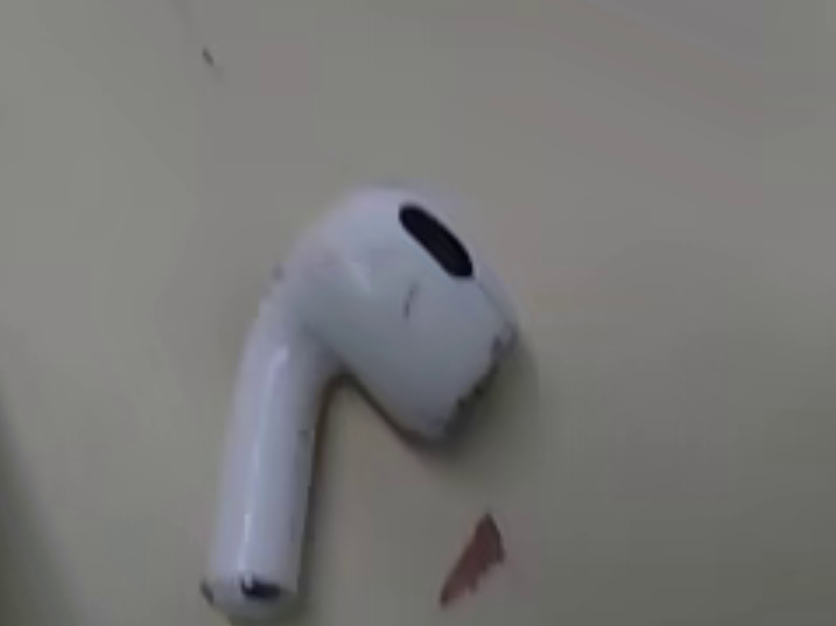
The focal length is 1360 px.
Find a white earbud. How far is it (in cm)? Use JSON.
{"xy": [379, 299], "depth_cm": 9.7}
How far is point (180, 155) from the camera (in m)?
0.11
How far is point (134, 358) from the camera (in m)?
0.10
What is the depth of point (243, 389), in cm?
9.8
